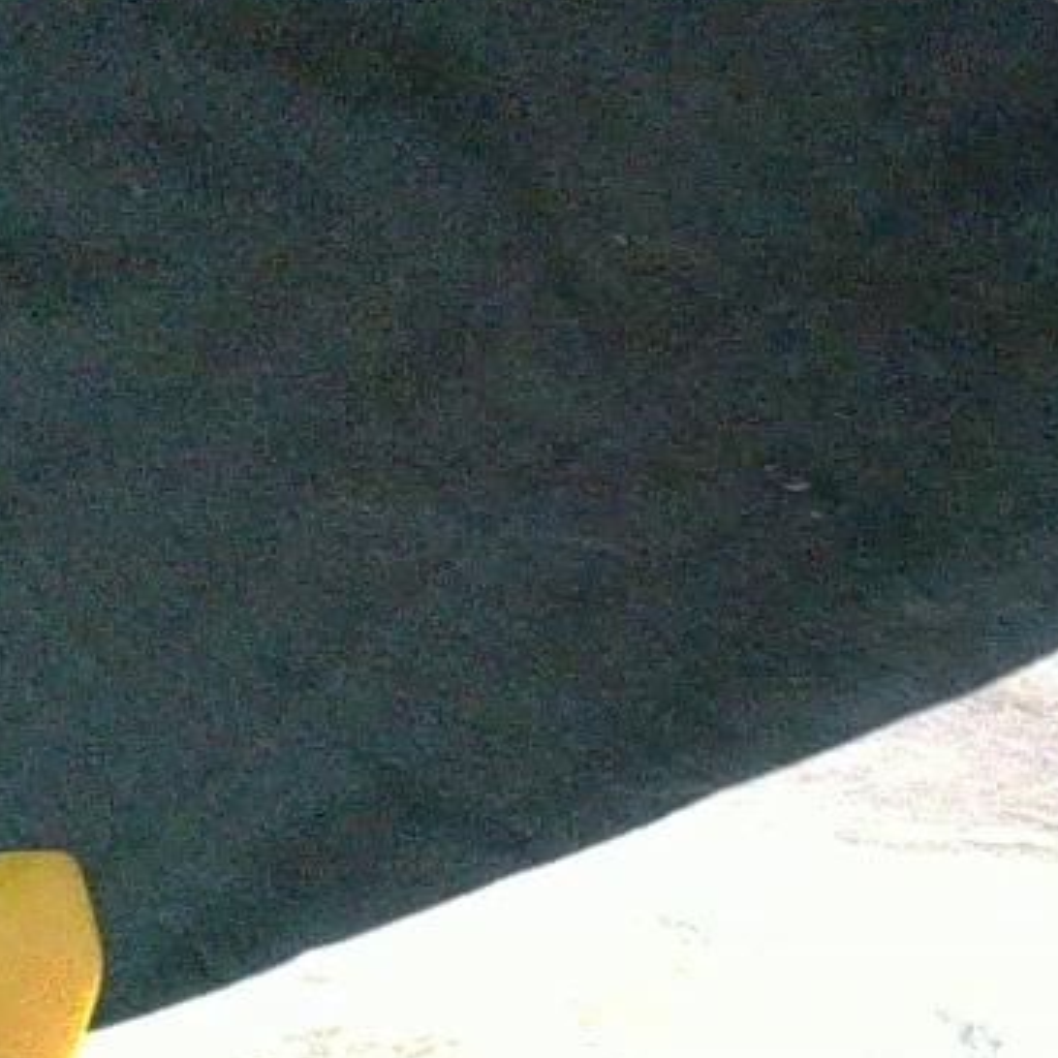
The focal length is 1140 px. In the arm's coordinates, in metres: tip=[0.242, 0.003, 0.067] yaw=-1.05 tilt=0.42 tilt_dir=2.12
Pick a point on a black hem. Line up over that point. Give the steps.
Black hem: at (632, 800)
Going straight down, the gripper lands at: (822, 569)
Offset right in the picture ≈ -0.027 m
Offset up in the picture ≈ -0.047 m
Picture right, in the arm's axes = (cos(yaw), sin(yaw)) = (cos(-1.05), sin(-1.05)) = (0.498, -0.867)
Picture up, in the arm's axes = (-sin(yaw), cos(yaw)) = (0.867, 0.498)
Move = offset right × picture right + offset up × picture up = -0.027 × (0.498, -0.867) + (-0.047) × (0.867, 0.498) = (-0.054, 0.000) m
New position = tip + move = (0.242, 0.003) + (-0.054, 0.000) = (0.188, 0.003) m
Length of the move = √((-0.054)² + 0.000²) = 0.054 m
Lined up before the move (within 0.02 m)? 0.054 ≥ 0.02, so no
